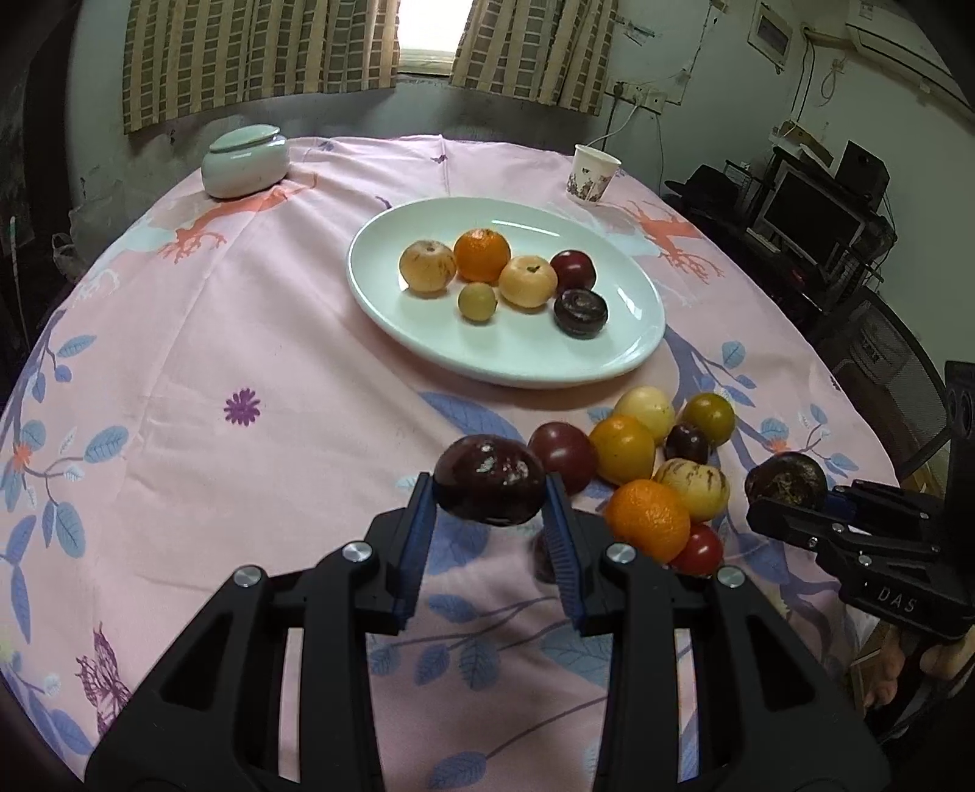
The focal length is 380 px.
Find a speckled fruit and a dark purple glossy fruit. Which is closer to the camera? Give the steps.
Speckled fruit: pixel (563, 449), depth ≈ 17.3 cm
Dark purple glossy fruit: pixel (489, 479), depth ≈ 10.2 cm
Depths: 10.2 < 17.3
Closer: dark purple glossy fruit
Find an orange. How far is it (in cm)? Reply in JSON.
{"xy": [645, 515], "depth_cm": 14.9}
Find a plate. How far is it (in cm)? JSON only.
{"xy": [519, 348], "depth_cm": 25.5}
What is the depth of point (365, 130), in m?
0.910
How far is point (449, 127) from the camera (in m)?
0.967
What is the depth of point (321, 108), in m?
0.815
